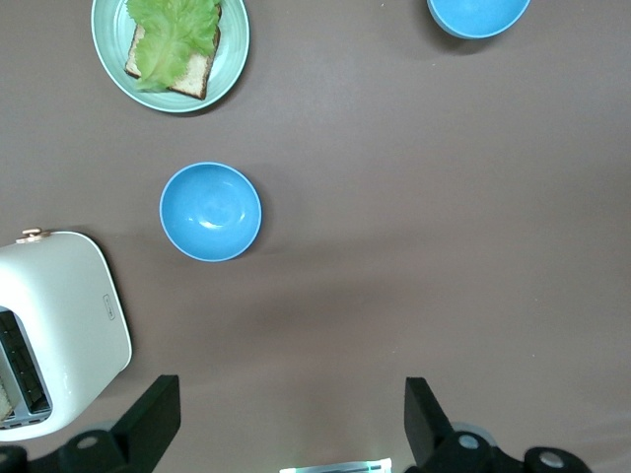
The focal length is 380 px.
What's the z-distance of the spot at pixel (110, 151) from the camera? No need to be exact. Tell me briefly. The depth of the spot at pixel (110, 151) is 54 centimeters.
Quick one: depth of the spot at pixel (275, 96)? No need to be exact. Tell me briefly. The spot at pixel (275, 96) has a depth from the camera of 53 centimeters.
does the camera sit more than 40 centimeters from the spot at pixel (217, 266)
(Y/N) Y
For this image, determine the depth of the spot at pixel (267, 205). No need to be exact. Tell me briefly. The camera is separated from the spot at pixel (267, 205) by 56 centimeters.
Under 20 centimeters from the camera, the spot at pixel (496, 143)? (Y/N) N
